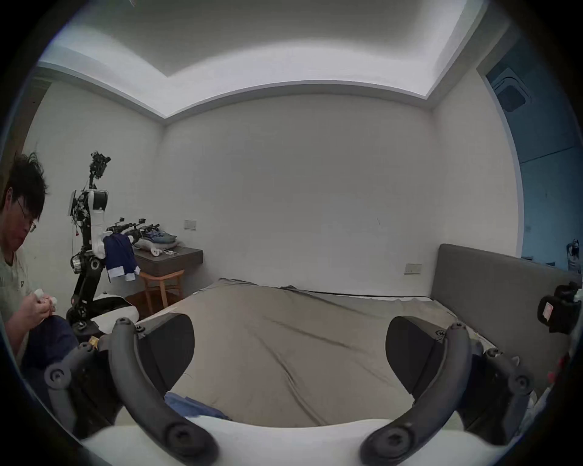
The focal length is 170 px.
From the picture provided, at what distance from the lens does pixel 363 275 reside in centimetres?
135.6

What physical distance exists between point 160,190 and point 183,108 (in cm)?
108.0

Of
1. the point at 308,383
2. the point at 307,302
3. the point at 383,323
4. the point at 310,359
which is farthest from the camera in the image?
the point at 307,302

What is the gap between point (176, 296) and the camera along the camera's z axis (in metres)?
1.453

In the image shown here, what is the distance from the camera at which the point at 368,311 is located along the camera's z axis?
1.051 metres

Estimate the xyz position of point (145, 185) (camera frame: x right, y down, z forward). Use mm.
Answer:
(-1942, -642, 1695)

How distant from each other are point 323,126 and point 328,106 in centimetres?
24.2

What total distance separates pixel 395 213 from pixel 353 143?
0.700m

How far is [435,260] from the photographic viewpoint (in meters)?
1.209

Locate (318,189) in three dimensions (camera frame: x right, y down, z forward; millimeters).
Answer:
(218, -371, 1393)

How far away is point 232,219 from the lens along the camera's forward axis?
60.96 inches

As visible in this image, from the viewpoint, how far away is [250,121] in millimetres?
1475

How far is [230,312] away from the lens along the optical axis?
963 millimetres

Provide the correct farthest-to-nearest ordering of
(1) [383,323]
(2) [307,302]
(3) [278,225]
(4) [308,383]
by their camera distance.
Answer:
(3) [278,225] > (2) [307,302] > (1) [383,323] > (4) [308,383]

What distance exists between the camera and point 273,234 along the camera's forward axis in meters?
1.484

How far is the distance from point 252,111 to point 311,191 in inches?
42.51

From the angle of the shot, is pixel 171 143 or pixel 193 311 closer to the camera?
pixel 193 311

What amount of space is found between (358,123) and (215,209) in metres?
1.586

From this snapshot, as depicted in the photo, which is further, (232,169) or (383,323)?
(232,169)

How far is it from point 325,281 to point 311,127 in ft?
4.531

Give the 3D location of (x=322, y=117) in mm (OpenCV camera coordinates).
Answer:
(285, -1077, 1345)

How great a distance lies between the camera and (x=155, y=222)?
1.756 metres

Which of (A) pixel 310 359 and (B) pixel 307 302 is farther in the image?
(B) pixel 307 302
